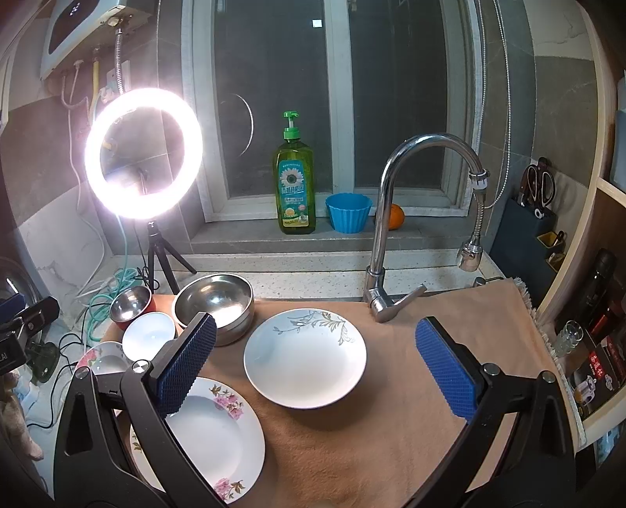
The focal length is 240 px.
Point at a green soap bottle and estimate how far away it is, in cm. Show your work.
Pixel: (295, 187)
Edges: (275, 174), (313, 171)
Apparent size = sqrt((313 - 275)**2 + (174 - 171)**2) = 38 px
Actual size ~ 8.3 cm
Distance from the camera = focal length * actual size / apparent size = 240 * 8.3 / 38 = 52.4 cm
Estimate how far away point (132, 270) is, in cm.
56.7
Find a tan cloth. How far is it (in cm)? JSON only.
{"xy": [391, 410], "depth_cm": 26.6}
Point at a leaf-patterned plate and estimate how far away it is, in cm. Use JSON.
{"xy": [305, 358], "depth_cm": 35.0}
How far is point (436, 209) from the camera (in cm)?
63.3
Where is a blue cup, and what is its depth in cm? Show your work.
Pixel: (348, 213)
Edges: (327, 213), (369, 213)
Apparent size = 369 - 327 = 42 px
Actual size ~ 9.7 cm
Distance from the camera = focal length * actual size / apparent size = 240 * 9.7 / 42 = 55.4 cm
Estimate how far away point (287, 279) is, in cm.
57.3
